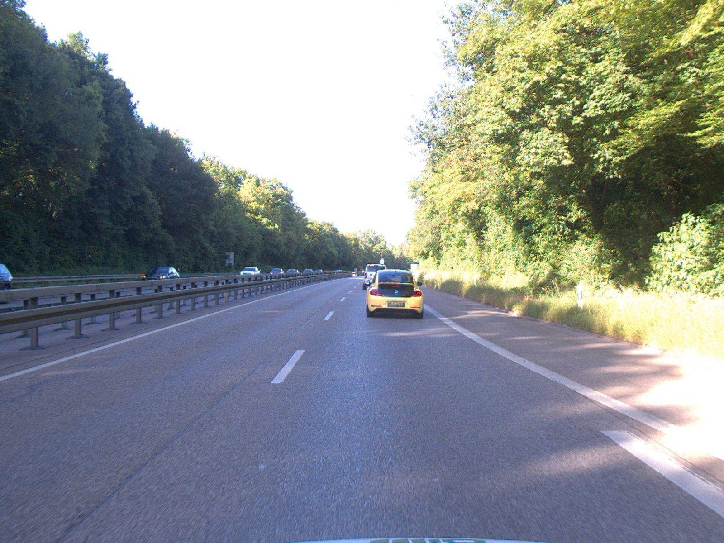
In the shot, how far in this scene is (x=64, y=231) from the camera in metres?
57.8

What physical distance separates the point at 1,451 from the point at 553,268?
107 feet

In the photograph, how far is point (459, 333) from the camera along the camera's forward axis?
1741cm

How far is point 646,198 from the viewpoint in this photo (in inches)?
1103

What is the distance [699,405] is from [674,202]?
20.3 m

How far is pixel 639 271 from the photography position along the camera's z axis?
25.6 meters

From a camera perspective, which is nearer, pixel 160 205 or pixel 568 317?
pixel 568 317

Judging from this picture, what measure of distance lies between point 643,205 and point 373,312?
35.0 feet

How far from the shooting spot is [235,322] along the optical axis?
19.4 meters

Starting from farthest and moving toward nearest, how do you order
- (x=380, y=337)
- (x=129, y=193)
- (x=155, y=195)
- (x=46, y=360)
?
(x=155, y=195)
(x=129, y=193)
(x=380, y=337)
(x=46, y=360)

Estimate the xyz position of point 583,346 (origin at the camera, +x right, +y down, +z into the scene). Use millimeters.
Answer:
(4586, 1477, 14980)

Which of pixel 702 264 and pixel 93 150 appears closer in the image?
pixel 702 264

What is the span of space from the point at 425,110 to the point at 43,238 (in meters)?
35.3

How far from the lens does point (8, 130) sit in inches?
1696

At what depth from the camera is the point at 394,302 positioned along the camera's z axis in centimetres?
2161

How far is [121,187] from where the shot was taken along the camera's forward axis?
69490 mm

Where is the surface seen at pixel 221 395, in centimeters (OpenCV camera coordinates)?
(-167, 141, 881)

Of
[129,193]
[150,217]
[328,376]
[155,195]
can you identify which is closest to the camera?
[328,376]

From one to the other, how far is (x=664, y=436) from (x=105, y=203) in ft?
197

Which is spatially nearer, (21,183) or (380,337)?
(380,337)

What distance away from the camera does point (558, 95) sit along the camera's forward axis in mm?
18538

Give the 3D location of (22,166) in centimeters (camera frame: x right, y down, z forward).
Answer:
(-2331, -690, 5117)

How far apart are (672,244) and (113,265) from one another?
55022 millimetres
